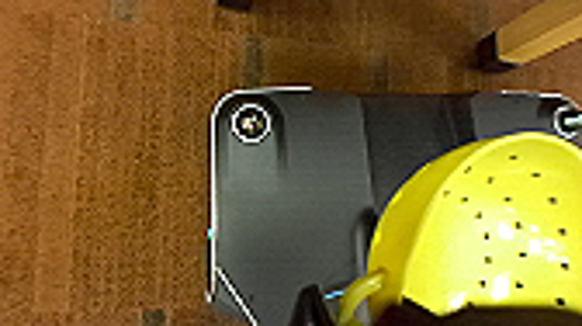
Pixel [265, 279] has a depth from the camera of 0.432 metres.
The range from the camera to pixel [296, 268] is 0.439 metres.
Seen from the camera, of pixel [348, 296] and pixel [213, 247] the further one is pixel [213, 247].
